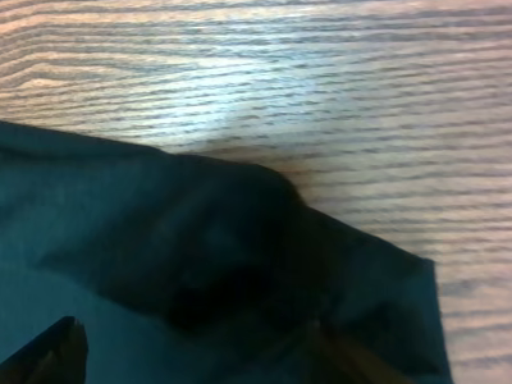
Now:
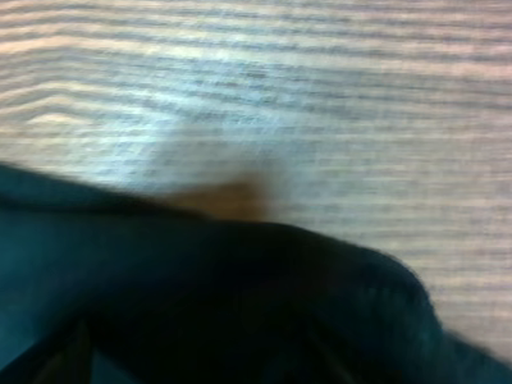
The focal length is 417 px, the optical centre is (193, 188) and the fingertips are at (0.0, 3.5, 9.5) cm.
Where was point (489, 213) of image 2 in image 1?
[396, 132]
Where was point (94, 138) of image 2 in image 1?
[70, 95]
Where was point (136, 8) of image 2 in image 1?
out of view
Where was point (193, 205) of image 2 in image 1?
[150, 142]
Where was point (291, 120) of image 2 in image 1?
[223, 67]
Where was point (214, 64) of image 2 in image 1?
[158, 26]
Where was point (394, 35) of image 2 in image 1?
out of view
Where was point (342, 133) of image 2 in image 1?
[267, 74]
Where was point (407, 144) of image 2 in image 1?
[323, 78]
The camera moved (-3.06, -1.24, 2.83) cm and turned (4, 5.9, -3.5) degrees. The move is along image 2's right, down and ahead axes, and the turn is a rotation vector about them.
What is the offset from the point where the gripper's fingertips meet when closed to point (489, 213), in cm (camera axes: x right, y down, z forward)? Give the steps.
In image 1: (396, 132)
Lens distortion: small
Without the rotation = (396, 132) rotated by (-4, -5.9, 3.5) degrees = (346, 174)
Shift in x = 346 - 489 = -143 px
Pixels from centre = 346 - 193 = 153 px
Depth = (focal length × move right - pixels from centre × move ahead) / shift = (417 × (-3.06) - 153 × 2.83) / (-143) = (-1276.02 - 432.99) / (-143) = -1709.01 / (-143) = 12.0 cm
Right of the camera = (x - centre x) × depth / focal length = (489 - 193) × 12.0 / 417 = 8.5 cm
Down from the camera = (y - centre y) × depth / focal length = (213 - 188) × 12.0 / 417 = 0.7 cm
From the fingertips = (right, down, depth) - fingertips = (8.5, 0.7, 12.0) - (0.0, 3.5, 9.5) = (8.5, -2.8, 2.5) cm
Would closing now pinch that exact spot? no
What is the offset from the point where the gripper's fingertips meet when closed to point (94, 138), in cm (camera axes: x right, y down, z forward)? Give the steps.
In image 1: (70, 95)
Lens distortion: small
Without the rotation = (70, 95) rotated by (-4, -5.9, 3.5) degrees = (29, 114)
Shift in x = 29 - 94 = -65 px
Pixels from centre = 29 - 193 = -164 px
Depth = (focal length × move right - pixels from centre × move ahead) / shift = (417 × (-3.06) - (-164) × 2.83) / (-65) = (-1276.02 - (-464.12)) / (-65) = -811.9 / (-65) = 12.5 cm
Right of the camera = (x - centre x) × depth / focal length = (94 - 193) × 12.5 / 417 = -3.0 cm
Down from the camera = (y - centre y) × depth / focal length = (138 - 188) × 12.5 / 417 = -1.5 cm
From the fingertips = (right, down, depth) - fingertips = (-3.0, -1.5, 12.5) - (0.0, 3.5, 9.5) = (-3.0, -5.0, 3.0) cm
Would closing now pinch that exact spot? no
